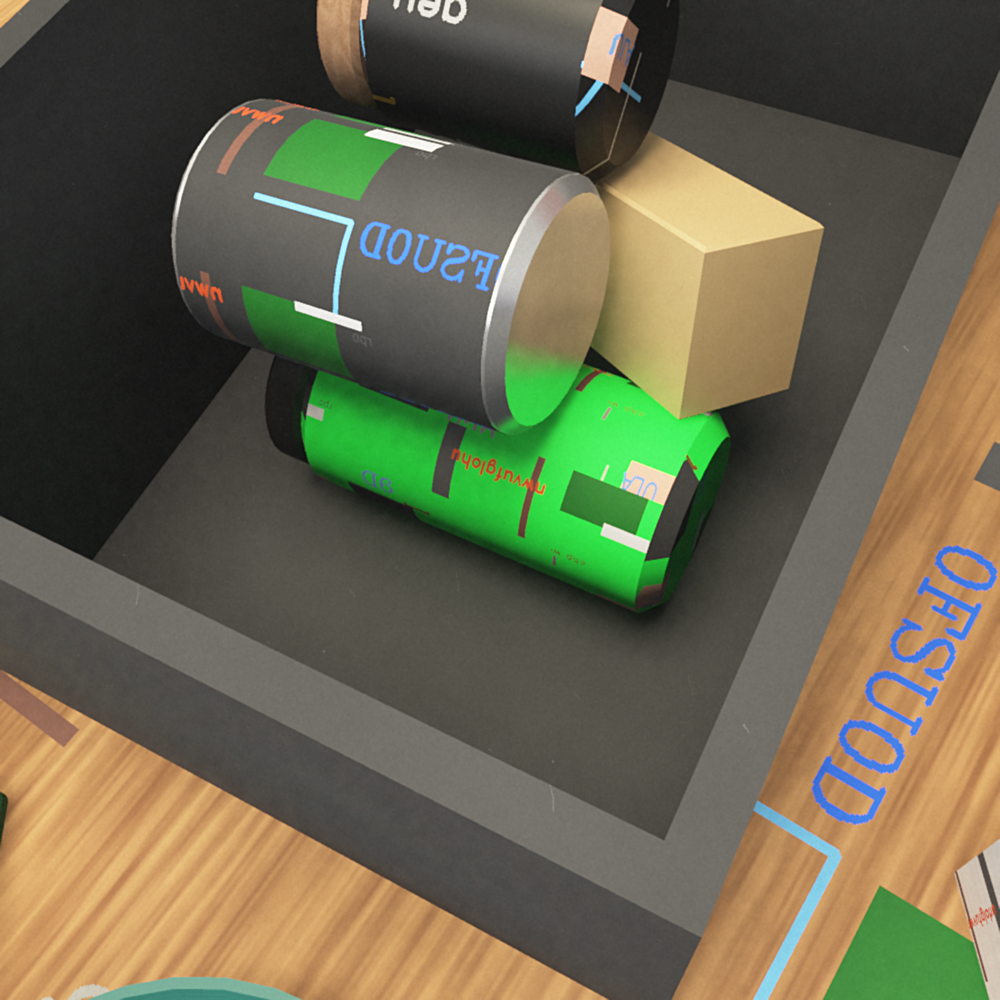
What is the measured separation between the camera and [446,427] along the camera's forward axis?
348mm

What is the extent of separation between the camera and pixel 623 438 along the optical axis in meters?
0.34

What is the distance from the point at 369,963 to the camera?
33.6 cm

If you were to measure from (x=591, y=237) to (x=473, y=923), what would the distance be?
0.670ft

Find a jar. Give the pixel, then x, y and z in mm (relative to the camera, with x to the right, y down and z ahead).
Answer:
(528, 493), at (9, -2, 341)

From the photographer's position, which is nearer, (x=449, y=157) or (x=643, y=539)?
(x=449, y=157)

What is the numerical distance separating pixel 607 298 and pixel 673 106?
0.634 ft

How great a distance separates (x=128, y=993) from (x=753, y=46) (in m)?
0.43

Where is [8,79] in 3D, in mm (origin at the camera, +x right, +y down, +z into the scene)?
(-133, -114, 299)

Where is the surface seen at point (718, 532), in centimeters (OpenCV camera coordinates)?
(7.8, 1.2, 39.5)

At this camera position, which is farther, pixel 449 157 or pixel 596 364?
pixel 596 364

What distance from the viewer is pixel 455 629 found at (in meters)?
0.39

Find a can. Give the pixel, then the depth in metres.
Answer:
(394, 260), 0.285 metres

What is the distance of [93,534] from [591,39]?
0.810 feet

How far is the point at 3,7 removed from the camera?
1.932ft

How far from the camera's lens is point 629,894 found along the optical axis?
0.18 metres

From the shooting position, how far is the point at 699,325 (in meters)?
0.32

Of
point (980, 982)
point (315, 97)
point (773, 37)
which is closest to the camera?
point (980, 982)

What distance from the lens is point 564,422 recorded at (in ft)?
1.11
